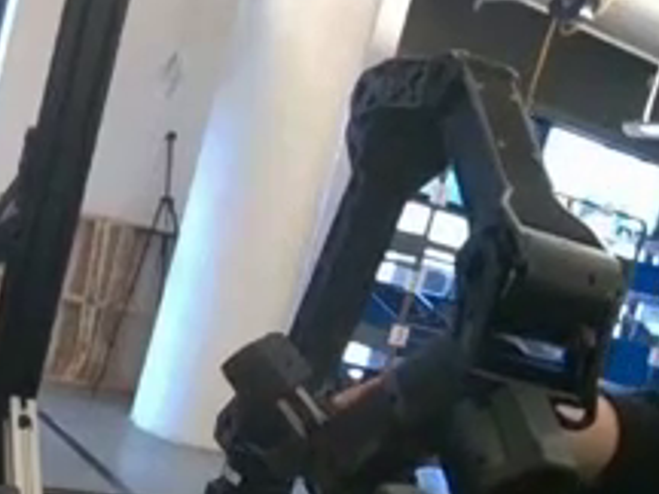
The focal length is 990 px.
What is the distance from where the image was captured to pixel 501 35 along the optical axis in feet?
18.20

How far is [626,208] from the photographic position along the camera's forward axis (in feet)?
19.19

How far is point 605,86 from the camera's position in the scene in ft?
19.12

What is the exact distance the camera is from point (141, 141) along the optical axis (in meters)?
4.67

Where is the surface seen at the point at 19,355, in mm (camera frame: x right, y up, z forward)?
(-220, -76, 674)

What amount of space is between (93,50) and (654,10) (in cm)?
537.2

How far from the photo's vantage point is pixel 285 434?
79.4 centimetres

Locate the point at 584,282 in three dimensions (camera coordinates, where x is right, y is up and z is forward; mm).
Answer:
(116, -18, 500)

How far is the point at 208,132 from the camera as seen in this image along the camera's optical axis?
4.54 meters

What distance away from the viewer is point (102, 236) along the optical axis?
473.9 centimetres

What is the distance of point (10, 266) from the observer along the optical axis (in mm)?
666

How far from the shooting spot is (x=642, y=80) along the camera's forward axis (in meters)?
5.91

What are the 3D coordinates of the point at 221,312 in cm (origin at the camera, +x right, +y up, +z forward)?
(-50.3, -29.9, 451.3)
